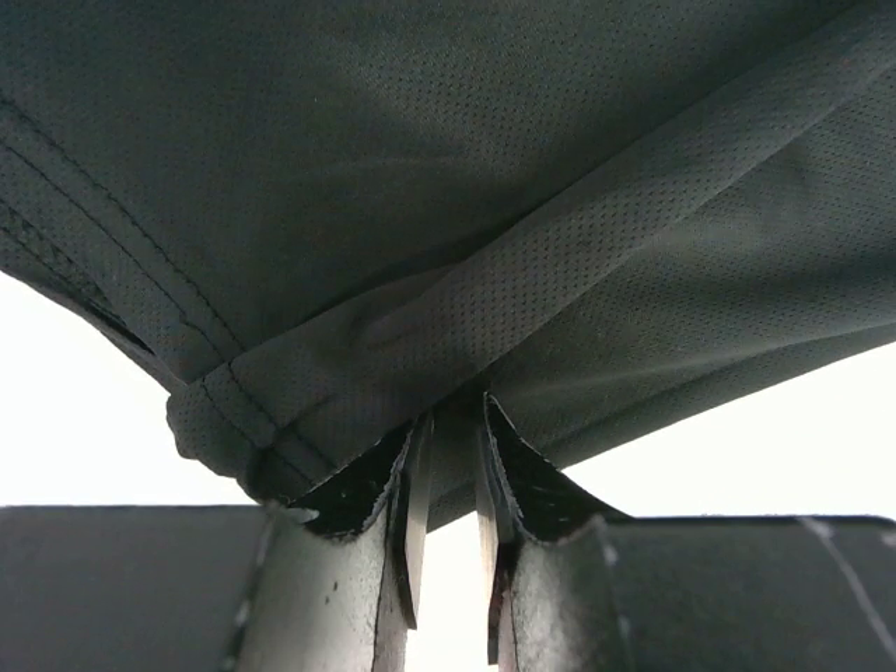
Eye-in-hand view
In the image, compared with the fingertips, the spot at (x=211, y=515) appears lower.
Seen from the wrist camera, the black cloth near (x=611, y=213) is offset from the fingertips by 1.4 in right.
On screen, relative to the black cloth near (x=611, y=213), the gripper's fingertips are lower.
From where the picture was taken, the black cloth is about 4.6 in away.
